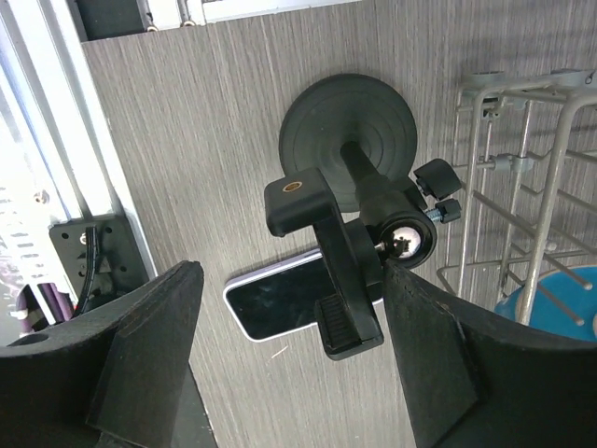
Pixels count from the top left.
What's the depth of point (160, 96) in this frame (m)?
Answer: 0.286 m
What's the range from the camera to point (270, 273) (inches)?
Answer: 13.4 in
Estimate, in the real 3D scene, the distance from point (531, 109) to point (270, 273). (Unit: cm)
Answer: 25.7 cm
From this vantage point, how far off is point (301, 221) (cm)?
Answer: 12.7 cm
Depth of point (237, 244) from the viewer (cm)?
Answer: 34.1 cm
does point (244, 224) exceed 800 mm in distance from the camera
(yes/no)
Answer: No
